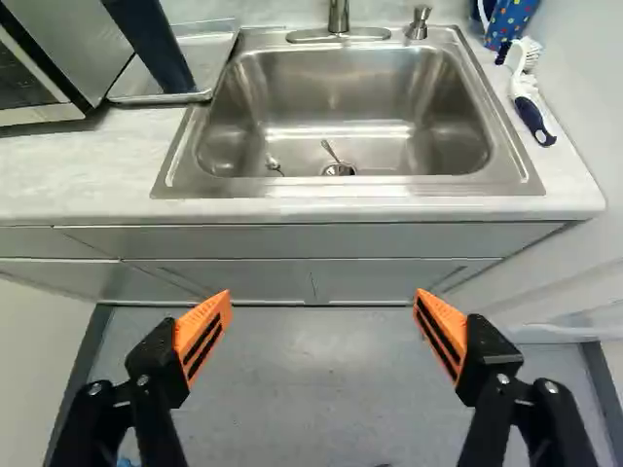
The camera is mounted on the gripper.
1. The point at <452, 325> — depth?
Roughly 13.4cm from the viewpoint.
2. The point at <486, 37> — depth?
Roughly 53.7cm from the viewpoint.
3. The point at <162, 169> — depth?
Roughly 41.7cm from the viewpoint.
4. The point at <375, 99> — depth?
Roughly 66.3cm from the viewpoint.
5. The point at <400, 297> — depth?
Roughly 95.5cm from the viewpoint.
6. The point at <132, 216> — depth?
Roughly 38.8cm from the viewpoint.
